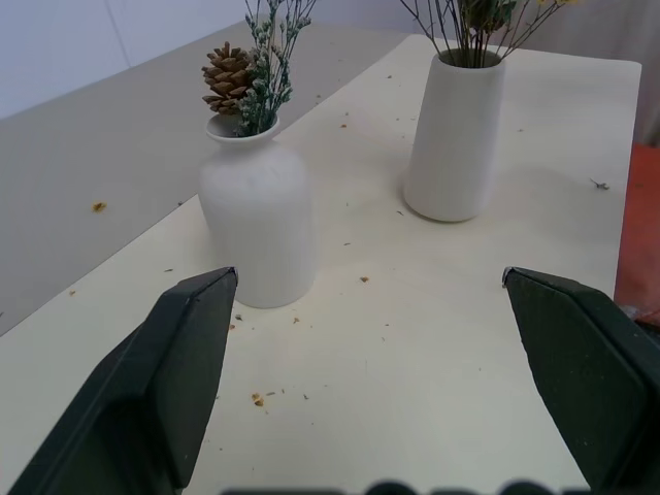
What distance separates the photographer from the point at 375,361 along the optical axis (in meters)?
0.279

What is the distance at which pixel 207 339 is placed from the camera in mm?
81

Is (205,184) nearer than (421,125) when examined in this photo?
Yes

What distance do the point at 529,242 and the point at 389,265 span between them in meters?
0.125

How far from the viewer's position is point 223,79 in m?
0.228

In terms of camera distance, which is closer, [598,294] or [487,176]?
[598,294]

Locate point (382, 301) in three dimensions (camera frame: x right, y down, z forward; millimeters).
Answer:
(40, 40, 315)

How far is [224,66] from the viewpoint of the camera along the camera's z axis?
0.226m

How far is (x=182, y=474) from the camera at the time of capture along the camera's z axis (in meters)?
0.068

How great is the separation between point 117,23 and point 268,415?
70.3 centimetres

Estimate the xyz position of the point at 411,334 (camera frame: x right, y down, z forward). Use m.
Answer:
(0.059, 0.061, 0.292)

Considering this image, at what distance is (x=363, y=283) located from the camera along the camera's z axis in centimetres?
33.0

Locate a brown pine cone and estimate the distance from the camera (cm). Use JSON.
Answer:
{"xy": [226, 78], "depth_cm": 22.7}

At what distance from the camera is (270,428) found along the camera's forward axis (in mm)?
250

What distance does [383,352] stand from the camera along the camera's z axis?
0.929 feet

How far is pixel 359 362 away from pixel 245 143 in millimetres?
162

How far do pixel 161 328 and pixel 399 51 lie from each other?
28.59 inches

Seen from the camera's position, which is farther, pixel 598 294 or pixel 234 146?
pixel 234 146
